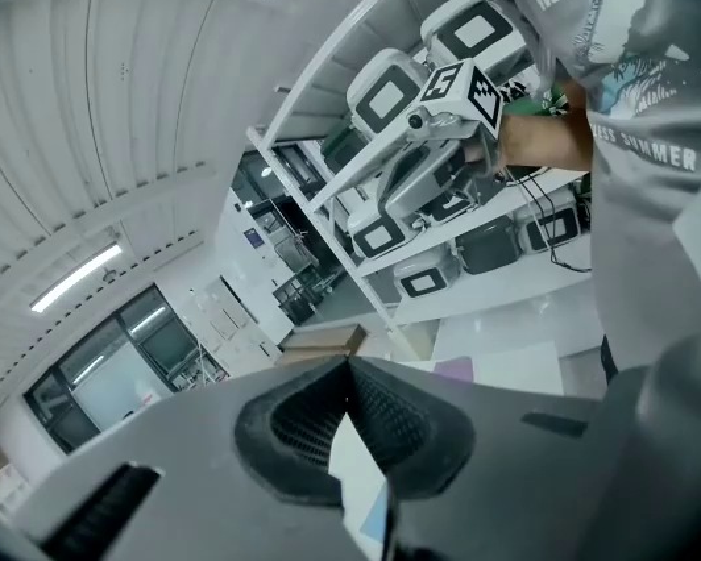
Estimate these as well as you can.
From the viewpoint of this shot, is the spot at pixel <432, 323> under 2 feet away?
Nope
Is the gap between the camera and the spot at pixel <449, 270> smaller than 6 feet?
Yep
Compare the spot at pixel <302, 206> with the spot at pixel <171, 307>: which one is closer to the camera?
The spot at pixel <302, 206>
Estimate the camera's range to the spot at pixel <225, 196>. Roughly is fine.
About 8 feet
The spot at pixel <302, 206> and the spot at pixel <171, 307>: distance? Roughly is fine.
About 11 feet
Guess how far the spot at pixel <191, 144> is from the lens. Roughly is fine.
About 5 feet
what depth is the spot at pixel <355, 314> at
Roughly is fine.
About 8 feet
